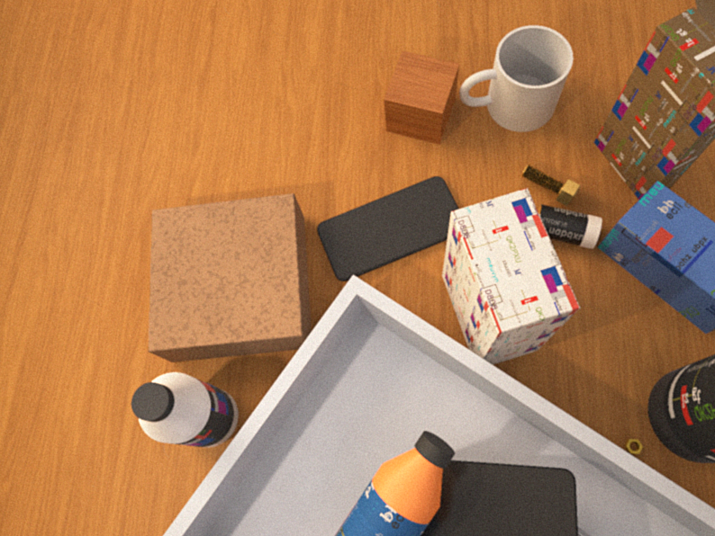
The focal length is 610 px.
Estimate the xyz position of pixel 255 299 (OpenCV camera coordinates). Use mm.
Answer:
(-98, 30, 582)

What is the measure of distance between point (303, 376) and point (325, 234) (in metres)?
0.168

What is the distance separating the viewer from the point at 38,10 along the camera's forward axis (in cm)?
80.4

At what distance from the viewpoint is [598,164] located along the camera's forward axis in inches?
26.08

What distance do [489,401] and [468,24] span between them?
451 millimetres

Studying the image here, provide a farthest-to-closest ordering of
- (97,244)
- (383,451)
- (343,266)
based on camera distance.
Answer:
(97,244), (343,266), (383,451)

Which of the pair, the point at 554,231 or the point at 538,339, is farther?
the point at 554,231

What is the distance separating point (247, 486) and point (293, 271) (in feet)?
0.697

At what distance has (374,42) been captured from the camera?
740 millimetres

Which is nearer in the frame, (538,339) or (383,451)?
(538,339)

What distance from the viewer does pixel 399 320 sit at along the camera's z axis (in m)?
0.550

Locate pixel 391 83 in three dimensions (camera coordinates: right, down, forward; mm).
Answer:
(36, -197, 644)

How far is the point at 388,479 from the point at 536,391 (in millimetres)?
198

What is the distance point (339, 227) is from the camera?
0.657m

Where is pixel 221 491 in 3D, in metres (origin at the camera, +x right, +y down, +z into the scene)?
(-0.121, 0.198, 0.537)

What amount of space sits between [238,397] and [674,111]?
19.21 inches

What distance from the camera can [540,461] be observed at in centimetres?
56.8

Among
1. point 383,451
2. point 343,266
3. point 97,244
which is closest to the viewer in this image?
point 383,451

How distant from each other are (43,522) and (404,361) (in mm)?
388

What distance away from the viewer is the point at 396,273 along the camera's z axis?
643 millimetres

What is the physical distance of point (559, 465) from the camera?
56.6 cm

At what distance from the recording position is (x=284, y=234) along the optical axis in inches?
23.68
